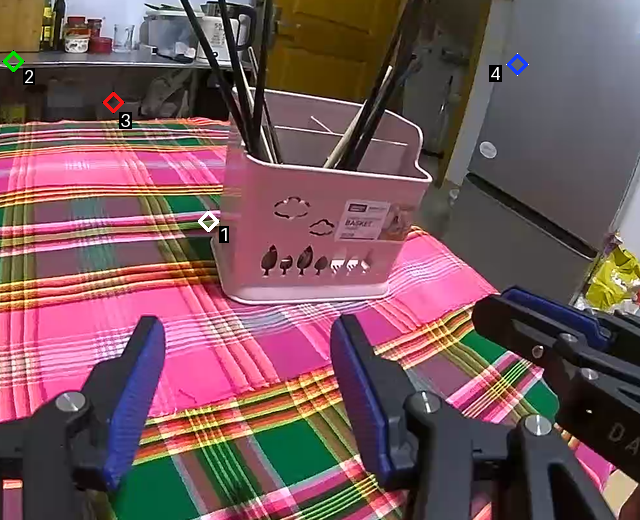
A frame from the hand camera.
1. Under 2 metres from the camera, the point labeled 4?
Yes.
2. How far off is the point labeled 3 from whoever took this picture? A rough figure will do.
1.36 metres.
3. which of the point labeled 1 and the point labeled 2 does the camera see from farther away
The point labeled 2.
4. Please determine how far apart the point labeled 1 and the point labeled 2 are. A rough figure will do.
1.11 metres.
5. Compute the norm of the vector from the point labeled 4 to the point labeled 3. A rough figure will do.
1.47 metres.
